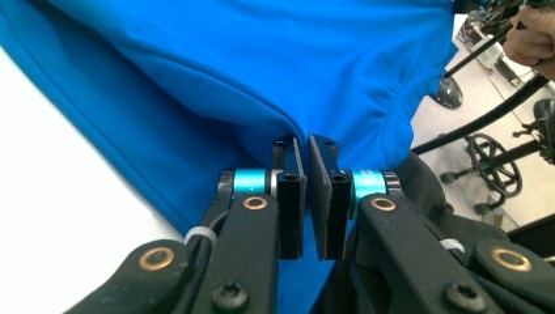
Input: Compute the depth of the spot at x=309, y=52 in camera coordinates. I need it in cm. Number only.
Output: 18.2
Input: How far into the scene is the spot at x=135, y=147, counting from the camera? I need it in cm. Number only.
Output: 11.7
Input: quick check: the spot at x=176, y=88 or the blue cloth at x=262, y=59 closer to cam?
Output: spot at x=176, y=88
